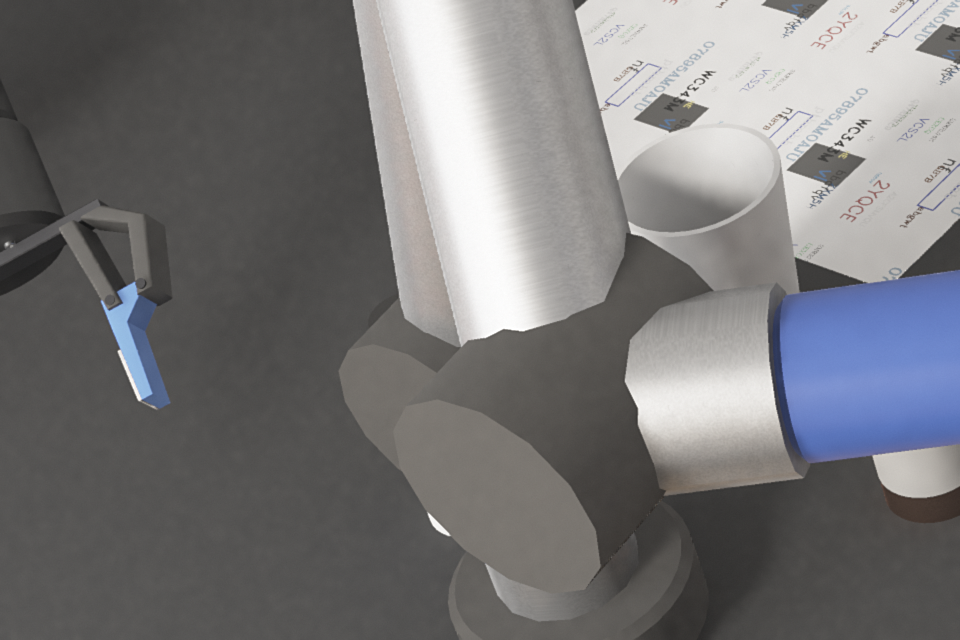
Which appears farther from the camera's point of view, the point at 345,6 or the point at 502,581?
the point at 345,6

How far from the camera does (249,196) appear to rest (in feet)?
5.76

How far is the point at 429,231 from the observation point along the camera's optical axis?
1260mm

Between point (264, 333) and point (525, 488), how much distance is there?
619mm

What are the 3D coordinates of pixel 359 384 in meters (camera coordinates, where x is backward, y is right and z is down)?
(-1.337, -0.047, 0.025)

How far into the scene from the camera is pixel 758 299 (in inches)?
41.86

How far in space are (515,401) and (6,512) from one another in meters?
0.62

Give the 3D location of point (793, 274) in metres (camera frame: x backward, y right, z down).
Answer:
(-1.510, 0.138, -0.020)

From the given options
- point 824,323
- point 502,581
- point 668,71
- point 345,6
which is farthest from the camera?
point 345,6

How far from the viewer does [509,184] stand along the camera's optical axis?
107.4 cm

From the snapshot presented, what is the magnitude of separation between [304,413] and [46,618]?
15.7cm

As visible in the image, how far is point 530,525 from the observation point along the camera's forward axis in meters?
1.07

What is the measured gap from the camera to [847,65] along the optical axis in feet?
5.56

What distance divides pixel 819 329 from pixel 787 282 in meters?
0.45

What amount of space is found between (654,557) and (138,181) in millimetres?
488

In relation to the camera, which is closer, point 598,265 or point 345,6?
point 598,265

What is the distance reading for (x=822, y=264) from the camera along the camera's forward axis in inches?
62.29

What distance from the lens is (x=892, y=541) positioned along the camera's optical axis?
143.0 centimetres

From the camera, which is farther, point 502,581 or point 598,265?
point 502,581

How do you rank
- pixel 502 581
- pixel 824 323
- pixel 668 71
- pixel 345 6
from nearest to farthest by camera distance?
pixel 824 323 < pixel 502 581 < pixel 668 71 < pixel 345 6

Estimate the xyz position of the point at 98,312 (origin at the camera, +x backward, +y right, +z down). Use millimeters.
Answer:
(-1716, -191, -4)

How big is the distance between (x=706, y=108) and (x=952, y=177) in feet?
0.49

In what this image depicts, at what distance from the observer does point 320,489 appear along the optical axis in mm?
1562
